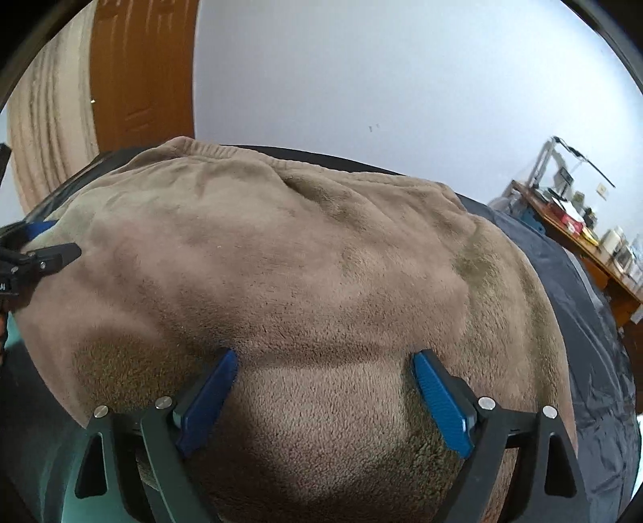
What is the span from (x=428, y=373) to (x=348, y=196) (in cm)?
13.9

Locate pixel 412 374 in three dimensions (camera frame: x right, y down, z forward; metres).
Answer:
(0.041, 0.042, 0.105)

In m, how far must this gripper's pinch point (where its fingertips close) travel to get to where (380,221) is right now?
0.097

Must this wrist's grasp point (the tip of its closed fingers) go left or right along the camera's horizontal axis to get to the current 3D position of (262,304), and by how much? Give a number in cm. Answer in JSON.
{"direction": "left", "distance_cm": 3.1}

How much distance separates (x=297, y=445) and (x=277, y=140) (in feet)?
4.933

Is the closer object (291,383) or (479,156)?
(291,383)

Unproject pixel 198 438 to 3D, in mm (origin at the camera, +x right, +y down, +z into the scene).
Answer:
(-41, 50, 62)

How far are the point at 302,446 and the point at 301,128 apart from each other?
1446 millimetres

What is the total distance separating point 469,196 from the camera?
120.6 cm

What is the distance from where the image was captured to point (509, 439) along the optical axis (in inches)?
1.92

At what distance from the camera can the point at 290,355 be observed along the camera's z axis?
0.107 m

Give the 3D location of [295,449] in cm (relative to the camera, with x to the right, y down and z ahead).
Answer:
(-1.1, 6.6, 8.2)

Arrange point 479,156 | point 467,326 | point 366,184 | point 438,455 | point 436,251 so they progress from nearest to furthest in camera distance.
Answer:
point 438,455
point 467,326
point 436,251
point 366,184
point 479,156

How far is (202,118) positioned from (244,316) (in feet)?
5.630

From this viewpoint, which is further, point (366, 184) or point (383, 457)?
point (366, 184)

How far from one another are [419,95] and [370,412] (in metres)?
1.369

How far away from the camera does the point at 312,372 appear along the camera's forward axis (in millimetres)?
103

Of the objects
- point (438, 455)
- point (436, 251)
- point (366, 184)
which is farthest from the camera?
point (366, 184)

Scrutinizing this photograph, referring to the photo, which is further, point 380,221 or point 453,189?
point 453,189

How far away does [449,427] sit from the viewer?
0.221ft

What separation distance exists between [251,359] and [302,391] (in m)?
0.027

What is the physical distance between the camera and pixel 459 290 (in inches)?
5.43

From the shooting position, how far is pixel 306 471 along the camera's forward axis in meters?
0.077

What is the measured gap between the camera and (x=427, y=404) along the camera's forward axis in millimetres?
88

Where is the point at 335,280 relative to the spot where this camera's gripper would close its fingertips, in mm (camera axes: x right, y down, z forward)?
(5, -38, 2)

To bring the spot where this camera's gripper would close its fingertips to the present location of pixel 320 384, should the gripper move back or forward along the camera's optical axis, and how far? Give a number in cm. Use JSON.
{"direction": "back", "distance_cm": 2.9}

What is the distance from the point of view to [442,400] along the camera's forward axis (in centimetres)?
7.7
